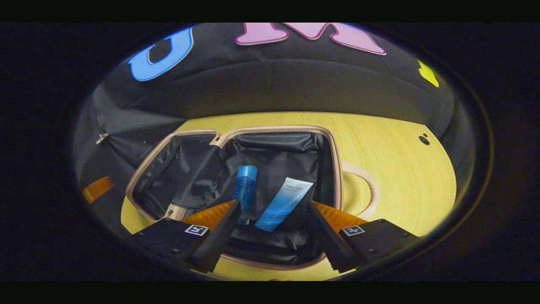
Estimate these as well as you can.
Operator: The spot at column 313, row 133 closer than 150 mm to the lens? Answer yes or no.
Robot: No
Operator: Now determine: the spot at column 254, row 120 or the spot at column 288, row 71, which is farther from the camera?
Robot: The spot at column 254, row 120
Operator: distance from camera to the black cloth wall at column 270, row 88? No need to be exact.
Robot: 310 mm
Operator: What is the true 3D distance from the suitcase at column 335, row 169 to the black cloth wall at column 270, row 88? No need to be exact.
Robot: 303 mm
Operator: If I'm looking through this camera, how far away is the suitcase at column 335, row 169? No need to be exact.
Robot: 177 mm
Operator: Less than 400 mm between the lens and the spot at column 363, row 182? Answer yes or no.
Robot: Yes
